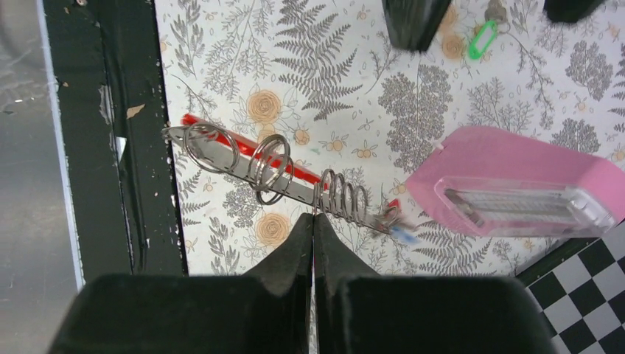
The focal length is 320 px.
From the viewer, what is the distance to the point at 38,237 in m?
0.376

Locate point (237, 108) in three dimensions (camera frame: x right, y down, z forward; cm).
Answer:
(-9.2, -8.5, 37.8)

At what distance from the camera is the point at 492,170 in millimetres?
267

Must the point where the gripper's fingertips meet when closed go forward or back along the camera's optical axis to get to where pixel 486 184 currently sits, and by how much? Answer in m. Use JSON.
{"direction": "forward", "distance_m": 0.120}

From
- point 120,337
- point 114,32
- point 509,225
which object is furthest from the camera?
point 114,32

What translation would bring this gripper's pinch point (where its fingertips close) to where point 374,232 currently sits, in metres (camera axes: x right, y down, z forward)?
(0.073, 0.046, 0.243)

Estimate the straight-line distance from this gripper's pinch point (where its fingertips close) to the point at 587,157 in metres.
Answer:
0.188

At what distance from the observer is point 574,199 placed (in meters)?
0.198

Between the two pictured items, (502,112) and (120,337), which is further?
(502,112)

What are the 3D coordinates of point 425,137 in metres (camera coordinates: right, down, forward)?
(0.134, -0.052, 0.388)

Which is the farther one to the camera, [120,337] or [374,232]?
[374,232]

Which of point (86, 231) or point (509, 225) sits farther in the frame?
point (86, 231)

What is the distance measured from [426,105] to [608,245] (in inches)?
10.95

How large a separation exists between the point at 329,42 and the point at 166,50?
19.3 centimetres

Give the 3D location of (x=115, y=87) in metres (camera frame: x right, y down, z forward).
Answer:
(-0.235, -0.110, 0.371)

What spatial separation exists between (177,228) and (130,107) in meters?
0.153

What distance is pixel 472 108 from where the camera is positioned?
0.387m

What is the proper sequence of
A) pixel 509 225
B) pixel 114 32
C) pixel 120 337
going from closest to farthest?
pixel 120 337 → pixel 509 225 → pixel 114 32

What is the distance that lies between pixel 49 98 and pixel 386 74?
1.305 feet

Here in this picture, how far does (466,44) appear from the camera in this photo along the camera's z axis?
38.3 centimetres

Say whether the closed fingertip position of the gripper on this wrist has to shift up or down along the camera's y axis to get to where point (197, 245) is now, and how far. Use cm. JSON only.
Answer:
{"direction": "down", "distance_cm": 6.0}

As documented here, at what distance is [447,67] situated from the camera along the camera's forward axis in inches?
15.11

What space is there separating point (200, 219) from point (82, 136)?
0.168m

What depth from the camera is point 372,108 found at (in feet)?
1.259

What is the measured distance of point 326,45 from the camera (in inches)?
14.87

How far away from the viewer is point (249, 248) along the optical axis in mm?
388

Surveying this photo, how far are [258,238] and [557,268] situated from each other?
14.34 inches
